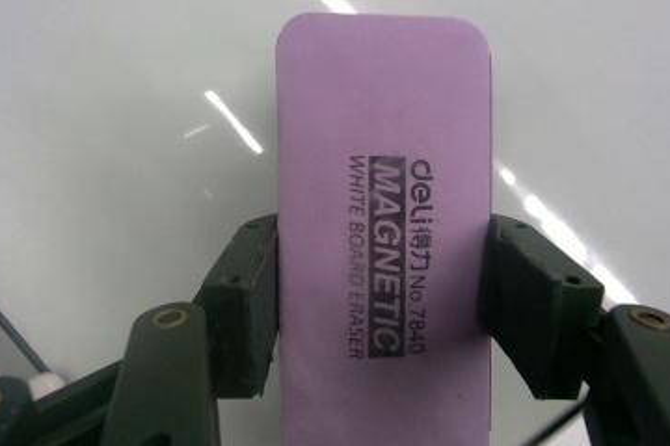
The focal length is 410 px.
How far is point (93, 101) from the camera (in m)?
0.14
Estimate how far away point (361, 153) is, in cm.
8.4
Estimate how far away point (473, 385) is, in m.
0.09
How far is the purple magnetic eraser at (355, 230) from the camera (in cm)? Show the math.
Real span ~ 4.4 cm
Edges: (280, 230), (484, 230)
Apparent span = 484 - 280 = 204 px
Distance from the camera = focal length * real span / apparent span = 410 * 4.4 / 204 = 8.8 cm
